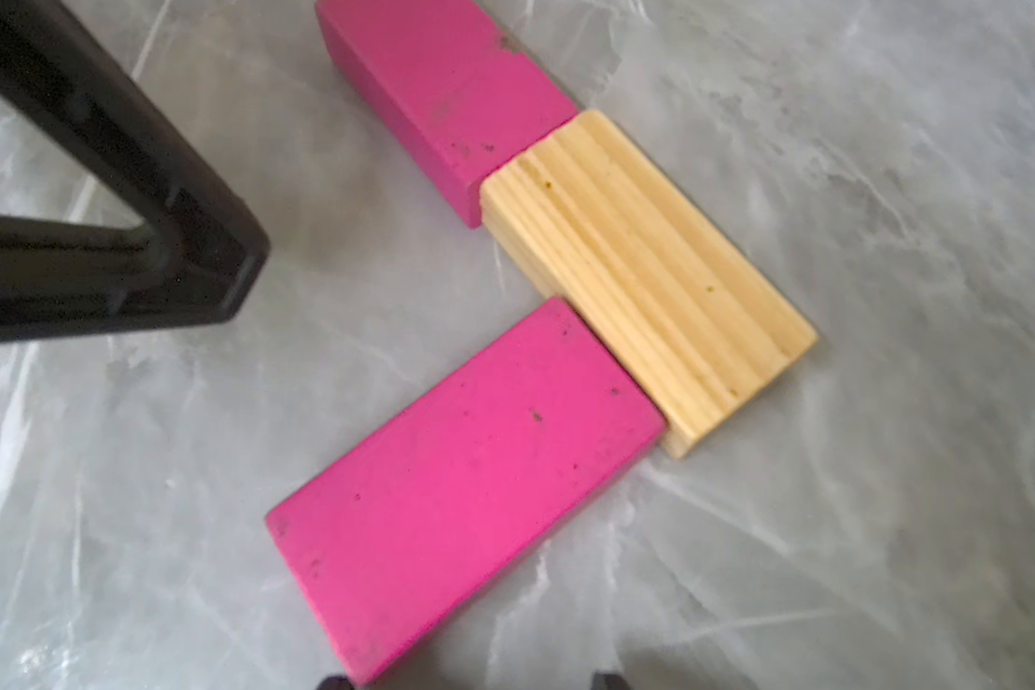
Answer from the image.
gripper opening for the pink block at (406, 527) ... 3 cm
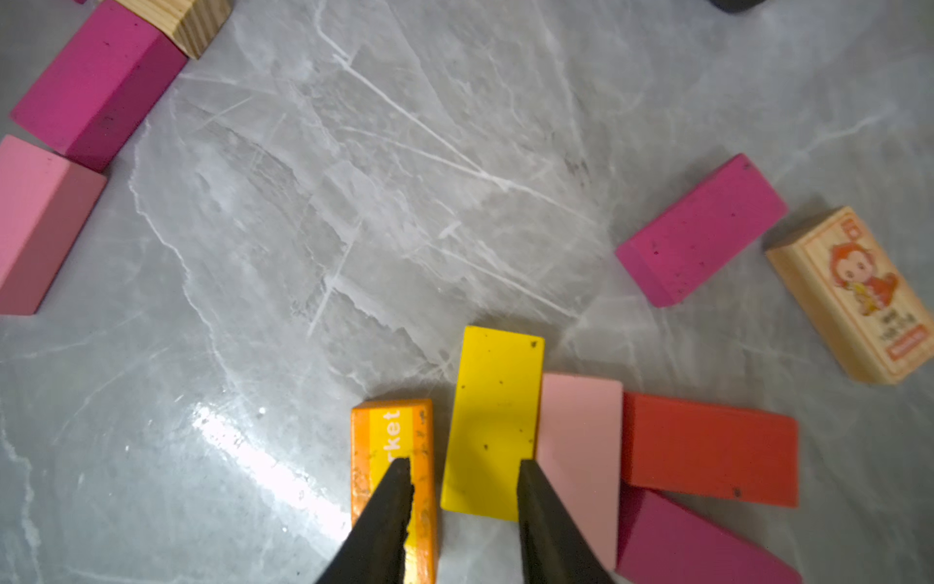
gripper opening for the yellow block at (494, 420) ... 3 cm
